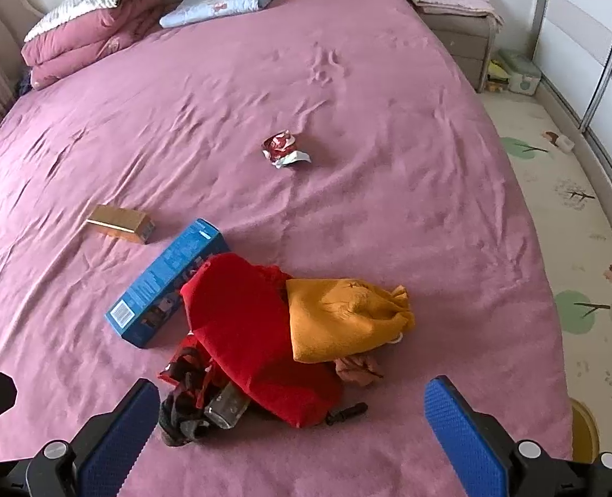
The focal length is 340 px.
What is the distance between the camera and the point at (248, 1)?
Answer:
The point at (248, 1) lies at roughly 1.019 meters from the camera.
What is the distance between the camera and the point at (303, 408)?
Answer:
The point at (303, 408) lies at roughly 0.275 meters from the camera.
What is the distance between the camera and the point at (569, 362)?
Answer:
The point at (569, 362) lies at roughly 0.746 meters from the camera.
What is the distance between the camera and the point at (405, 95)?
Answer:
The point at (405, 95) lies at roughly 0.593 meters from the camera.
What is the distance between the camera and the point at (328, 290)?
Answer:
The point at (328, 290) lies at roughly 0.351 meters from the camera.
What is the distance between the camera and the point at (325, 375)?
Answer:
The point at (325, 375) lies at roughly 0.311 meters from the camera.
